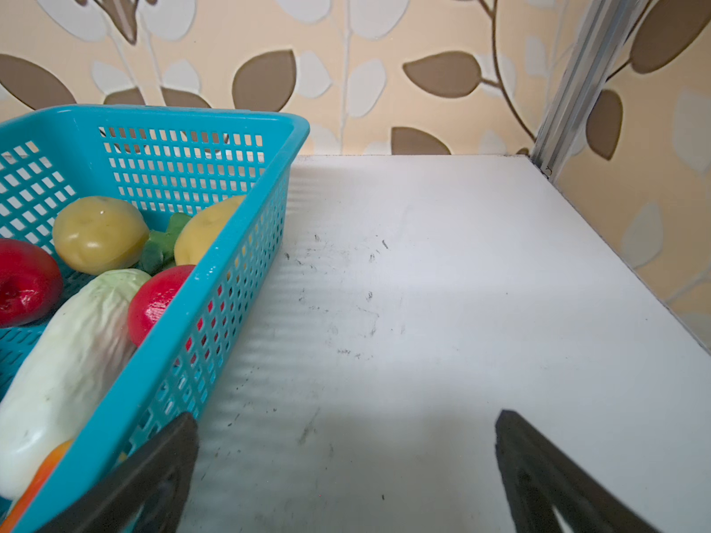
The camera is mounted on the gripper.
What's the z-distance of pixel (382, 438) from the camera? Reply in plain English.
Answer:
Pixel (382, 438) lies at roughly 7.1 inches from the camera.
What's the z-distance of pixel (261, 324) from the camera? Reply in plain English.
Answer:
Pixel (261, 324) lies at roughly 9.2 inches from the camera.
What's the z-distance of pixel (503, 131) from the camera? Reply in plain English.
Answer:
Pixel (503, 131) lies at roughly 18.2 inches from the camera.
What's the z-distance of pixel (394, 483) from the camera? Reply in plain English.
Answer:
Pixel (394, 483) lies at roughly 6.5 inches from the camera.
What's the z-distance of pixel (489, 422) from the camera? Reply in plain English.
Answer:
Pixel (489, 422) lies at roughly 7.4 inches from the camera.
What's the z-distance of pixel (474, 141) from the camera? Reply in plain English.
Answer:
Pixel (474, 141) lies at roughly 18.6 inches from the camera.
